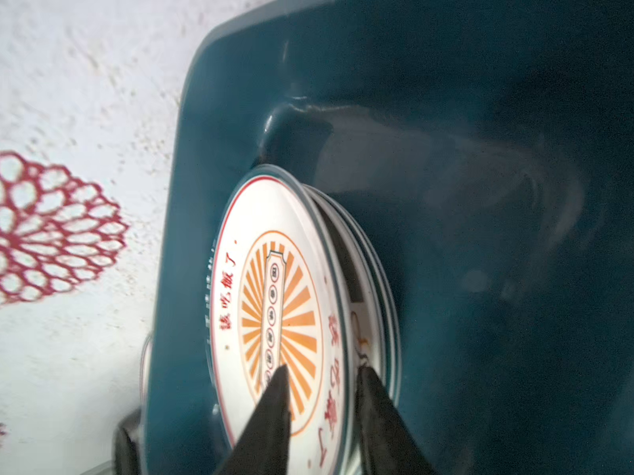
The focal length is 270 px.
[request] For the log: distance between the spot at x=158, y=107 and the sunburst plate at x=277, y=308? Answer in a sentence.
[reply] Measured in 3D, the distance from the spot at x=158, y=107 to the sunburst plate at x=277, y=308 is 0.188 m.
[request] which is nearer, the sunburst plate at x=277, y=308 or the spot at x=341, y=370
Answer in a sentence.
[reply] Of the sunburst plate at x=277, y=308 and the spot at x=341, y=370, the camera is closer to the spot at x=341, y=370.
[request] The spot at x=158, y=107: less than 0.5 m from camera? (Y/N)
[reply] Y
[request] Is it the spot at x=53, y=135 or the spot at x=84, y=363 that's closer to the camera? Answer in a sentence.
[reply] For the spot at x=53, y=135 versus the spot at x=84, y=363, closer to the camera is the spot at x=53, y=135.
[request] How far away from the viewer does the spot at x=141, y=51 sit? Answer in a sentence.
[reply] The spot at x=141, y=51 appears at a camera distance of 0.194 m.
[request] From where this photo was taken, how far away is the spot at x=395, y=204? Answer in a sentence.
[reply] The distance from the camera to the spot at x=395, y=204 is 0.151 m.
